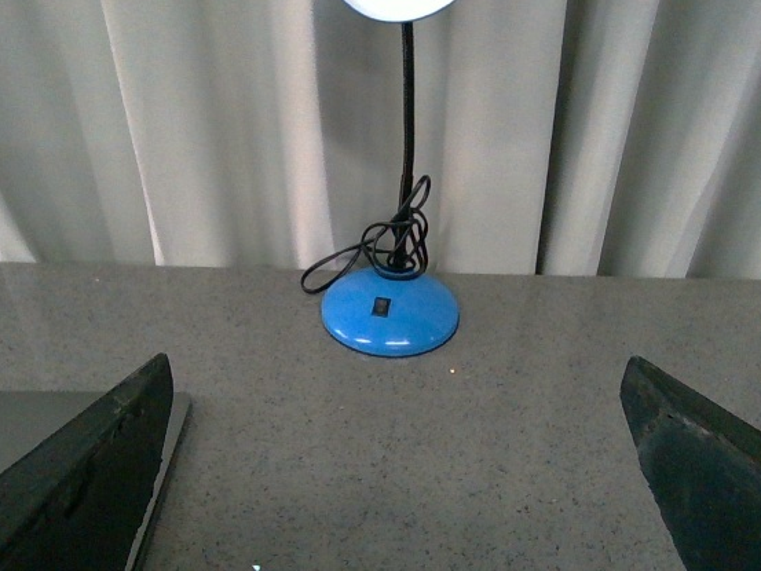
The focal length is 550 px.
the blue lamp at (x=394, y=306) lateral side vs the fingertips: right
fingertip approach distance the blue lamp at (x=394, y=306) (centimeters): 35
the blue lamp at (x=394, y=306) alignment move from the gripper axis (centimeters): 4 to the right and 24 down
